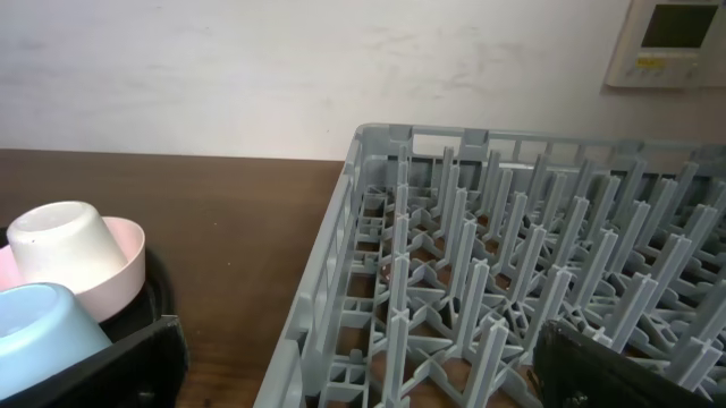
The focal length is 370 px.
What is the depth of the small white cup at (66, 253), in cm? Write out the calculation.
Physical size ≈ 7.6 cm
Edge pixels: (43, 206), (84, 289)
Size in pixels = √((84 − 43)² + (289 − 206)²) = 93 px
Depth = focal length × physical size / size in pixels = 370 × 7.6 / 93 = 30.2 cm
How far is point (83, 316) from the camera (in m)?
0.22
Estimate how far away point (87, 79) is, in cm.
57.9
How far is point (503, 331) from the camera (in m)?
0.20
